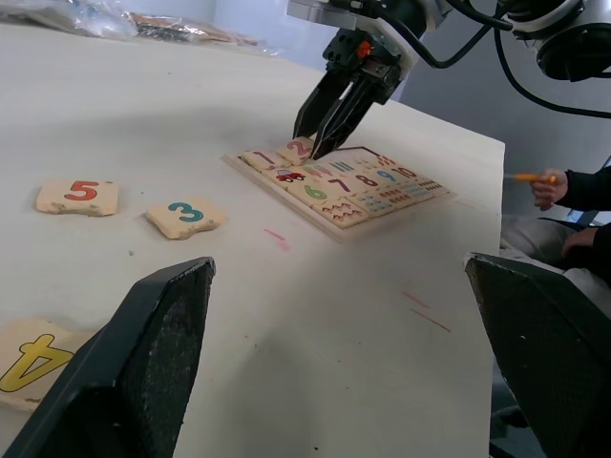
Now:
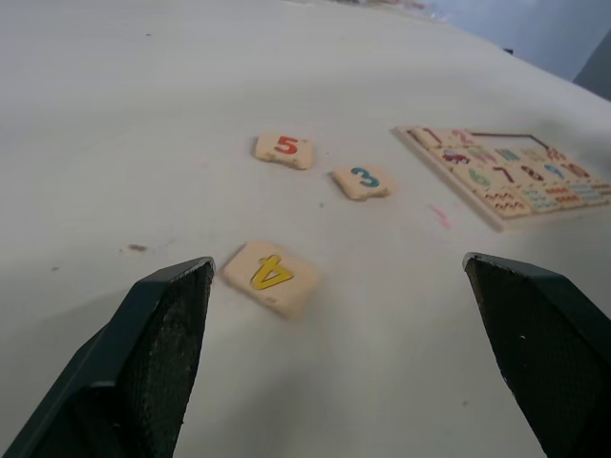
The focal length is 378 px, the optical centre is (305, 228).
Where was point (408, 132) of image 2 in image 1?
[238, 157]
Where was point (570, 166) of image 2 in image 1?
[399, 169]
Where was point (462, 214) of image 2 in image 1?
[301, 232]
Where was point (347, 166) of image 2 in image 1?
[165, 203]
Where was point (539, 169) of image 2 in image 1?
[373, 175]
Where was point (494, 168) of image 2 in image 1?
[329, 181]
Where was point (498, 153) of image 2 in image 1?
[333, 166]
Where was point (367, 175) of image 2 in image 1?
[188, 209]
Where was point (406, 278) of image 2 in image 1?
[238, 317]
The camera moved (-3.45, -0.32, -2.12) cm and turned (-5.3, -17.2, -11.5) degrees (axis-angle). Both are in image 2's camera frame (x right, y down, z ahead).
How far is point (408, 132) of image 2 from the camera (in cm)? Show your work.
Match in image 1: (238, 157)
Lens distortion: small
With the camera's turn undone = (238, 157) rotated by (5.3, 17.2, 11.5) degrees = (371, 119)
Parallax in x = 371 - 408 = -37 px
Pixels from centre = 371 - 305 = 66 px
Depth = (focal length · move right - pixels from centre · move ahead) / parallax = (378 · (-3.45) - 66 · (-2.12)) / (-37) = (-1304.1 - (-139.92)) / (-37) = -1164.18 / (-37) = 31.5 cm
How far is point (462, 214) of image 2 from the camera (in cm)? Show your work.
Match in image 1: (301, 232)
Lens distortion: small
With the camera's turn undone = (301, 232) rotated by (5.3, 17.2, 11.5) degrees = (420, 207)
Parallax in x = 420 - 462 = -42 px
Pixels from centre = 420 - 305 = 115 px
Depth = (focal length · move right - pixels from centre · move ahead) / parallax = (378 · (-3.45) - 115 · (-2.12)) / (-42) = (-1304.1 - (-243.8)) / (-42) = -1060.3 / (-42) = 25.2 cm
